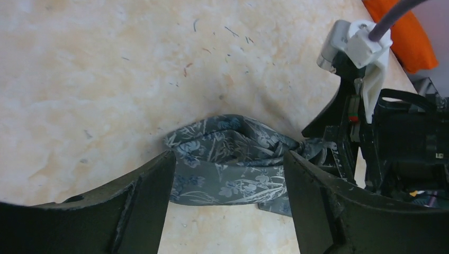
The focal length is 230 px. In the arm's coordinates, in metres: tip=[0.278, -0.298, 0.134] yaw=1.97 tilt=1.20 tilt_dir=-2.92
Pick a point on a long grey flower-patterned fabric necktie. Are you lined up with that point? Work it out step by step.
Long grey flower-patterned fabric necktie: pixel (230, 149)
Going straight down, the gripper lands at: (203, 165)
Offset right in the image ~ 0.033 m
Offset up in the image ~ 0.021 m
Image right, in the arm's axes = (cos(yaw), sin(yaw)) = (cos(1.97), sin(1.97)) = (-0.389, 0.921)
Image up, in the arm's axes = (-sin(yaw), cos(yaw)) = (-0.921, -0.389)
Move = offset right * image right + offset up * image up = 0.033 * (-0.389, 0.921) + 0.021 * (-0.921, -0.389) = (-0.032, 0.022) m
Goal = tip + move = (0.278, -0.298) + (-0.032, 0.022) = (0.246, -0.276) m
Length of the move = sqrt((-0.032)**2 + 0.022**2) = 0.039 m
Lined up (within 0.02 m)? 0.039 >= 0.02, so no
